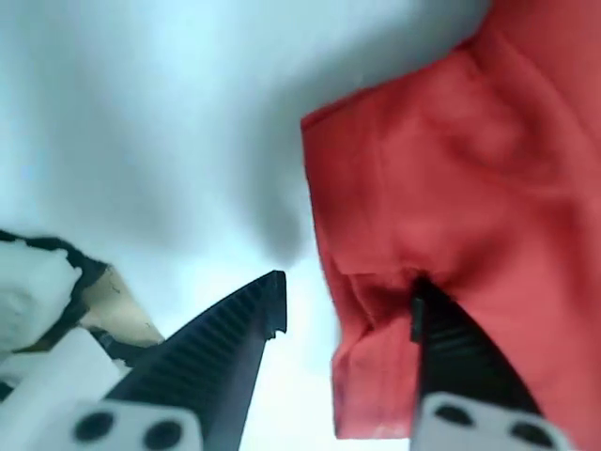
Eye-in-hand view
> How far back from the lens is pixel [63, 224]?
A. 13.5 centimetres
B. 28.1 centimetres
A.
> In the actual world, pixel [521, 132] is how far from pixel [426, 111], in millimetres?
21 millimetres
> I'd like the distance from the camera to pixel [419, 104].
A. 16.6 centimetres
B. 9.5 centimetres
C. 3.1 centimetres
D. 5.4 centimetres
B.
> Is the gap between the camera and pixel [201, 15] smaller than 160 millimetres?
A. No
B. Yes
B.
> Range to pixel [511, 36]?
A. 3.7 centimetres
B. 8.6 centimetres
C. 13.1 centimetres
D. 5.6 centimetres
B.
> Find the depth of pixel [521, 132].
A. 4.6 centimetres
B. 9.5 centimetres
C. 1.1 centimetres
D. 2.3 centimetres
B.
